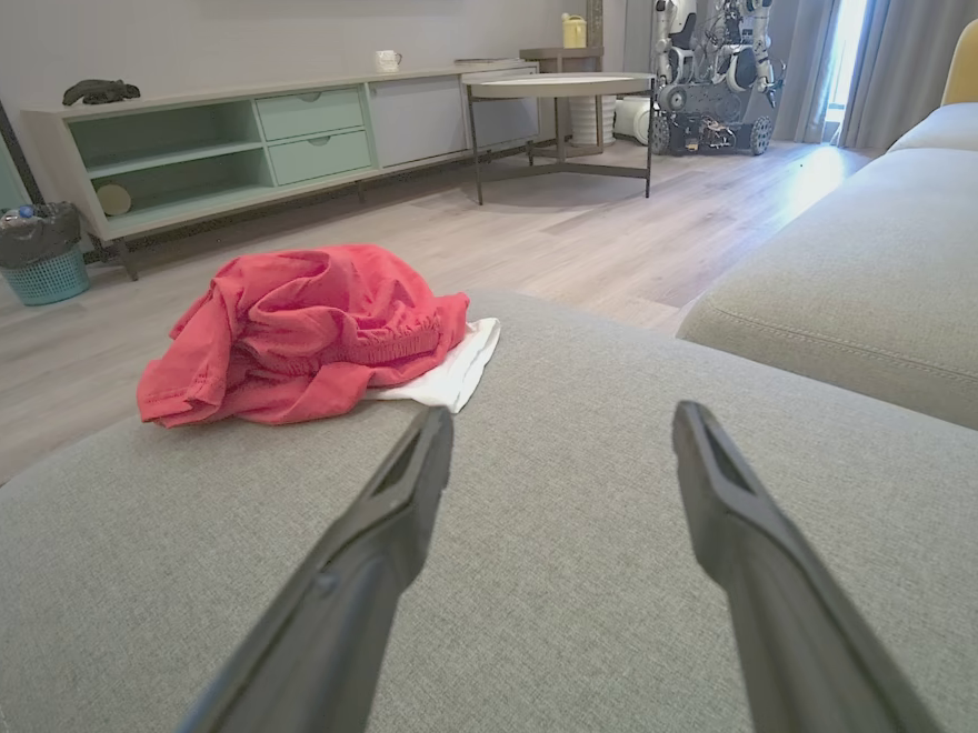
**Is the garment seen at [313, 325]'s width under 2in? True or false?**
False

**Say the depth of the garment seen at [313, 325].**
About 14.4in

